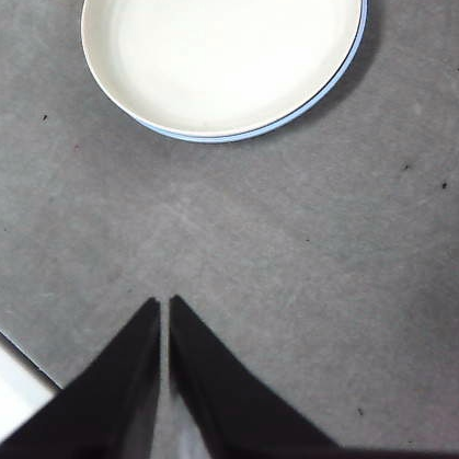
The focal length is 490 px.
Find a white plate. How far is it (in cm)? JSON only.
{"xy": [217, 34], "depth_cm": 38.5}
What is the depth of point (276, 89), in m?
0.356
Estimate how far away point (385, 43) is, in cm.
35.3
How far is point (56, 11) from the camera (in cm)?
45.0
